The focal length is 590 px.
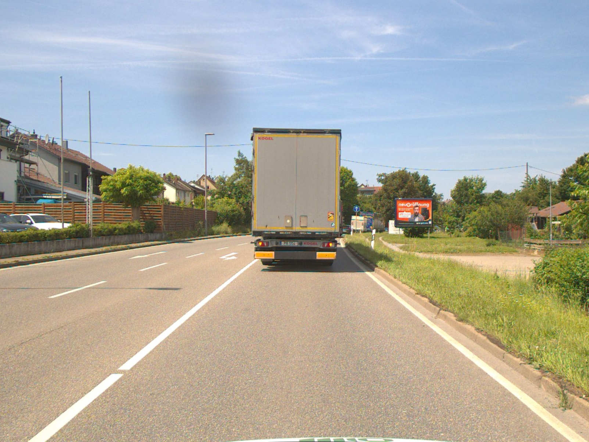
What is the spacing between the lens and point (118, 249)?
2726 centimetres

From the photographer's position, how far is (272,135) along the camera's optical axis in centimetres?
1687

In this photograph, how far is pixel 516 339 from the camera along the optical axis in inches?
259

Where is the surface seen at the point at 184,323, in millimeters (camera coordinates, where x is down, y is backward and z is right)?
(1433, -8790, -1605)

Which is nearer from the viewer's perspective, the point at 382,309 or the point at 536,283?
the point at 382,309

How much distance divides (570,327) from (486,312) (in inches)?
46.0

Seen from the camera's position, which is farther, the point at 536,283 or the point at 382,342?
the point at 536,283

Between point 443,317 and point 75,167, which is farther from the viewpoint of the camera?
point 75,167

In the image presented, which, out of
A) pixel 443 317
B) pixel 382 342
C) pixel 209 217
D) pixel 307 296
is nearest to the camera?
pixel 382 342

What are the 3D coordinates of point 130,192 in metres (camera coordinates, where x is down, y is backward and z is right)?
(-1.58, -34.89, -9.50)

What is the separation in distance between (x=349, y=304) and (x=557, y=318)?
4051 millimetres

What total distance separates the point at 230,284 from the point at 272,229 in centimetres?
342

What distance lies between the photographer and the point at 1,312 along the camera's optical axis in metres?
9.64

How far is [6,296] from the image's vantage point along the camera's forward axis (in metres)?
11.6

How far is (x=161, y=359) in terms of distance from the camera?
21.2ft

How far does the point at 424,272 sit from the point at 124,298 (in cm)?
689

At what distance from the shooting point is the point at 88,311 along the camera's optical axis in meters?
9.83

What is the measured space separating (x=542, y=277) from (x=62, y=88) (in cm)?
2159

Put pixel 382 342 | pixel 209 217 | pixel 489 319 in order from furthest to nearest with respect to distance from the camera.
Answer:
1. pixel 209 217
2. pixel 489 319
3. pixel 382 342

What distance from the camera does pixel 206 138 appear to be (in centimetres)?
4976

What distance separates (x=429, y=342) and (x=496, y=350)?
2.89 feet

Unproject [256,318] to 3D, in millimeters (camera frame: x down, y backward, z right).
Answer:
(1445, -9294, -598)

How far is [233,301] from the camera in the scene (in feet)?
36.8
